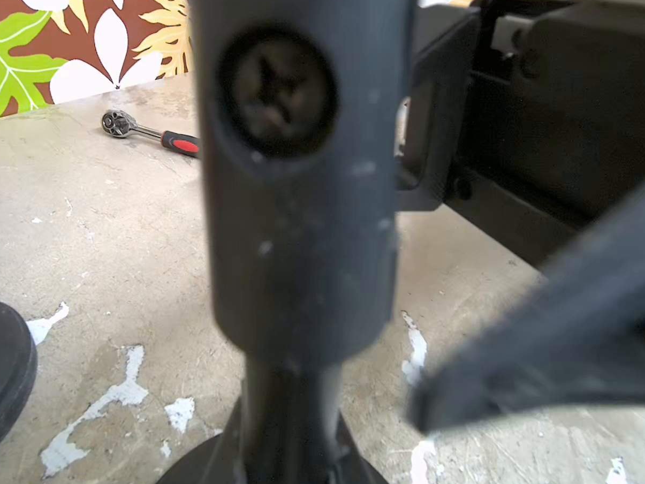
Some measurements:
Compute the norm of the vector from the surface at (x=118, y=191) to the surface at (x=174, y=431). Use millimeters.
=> 221 millimeters.
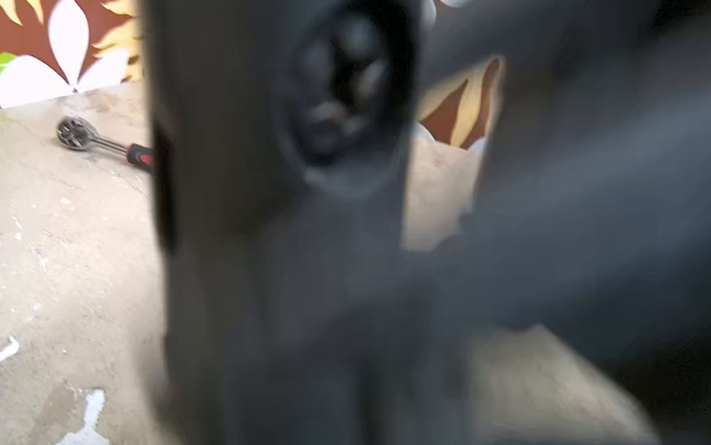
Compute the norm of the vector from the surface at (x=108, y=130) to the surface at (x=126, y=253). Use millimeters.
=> 241 millimeters.
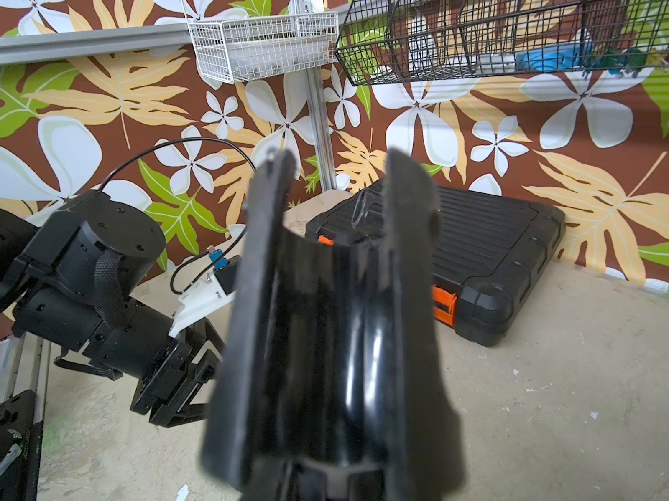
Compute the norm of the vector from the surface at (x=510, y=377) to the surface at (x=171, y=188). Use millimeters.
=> 705 millimeters.
